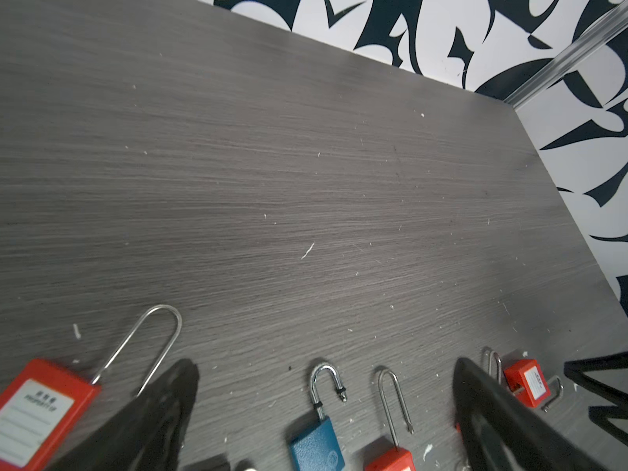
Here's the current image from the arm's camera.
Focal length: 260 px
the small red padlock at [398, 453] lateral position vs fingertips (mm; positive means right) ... 68
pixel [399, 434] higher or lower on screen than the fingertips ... lower
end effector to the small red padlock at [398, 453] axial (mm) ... 58
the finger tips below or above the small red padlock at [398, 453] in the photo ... above
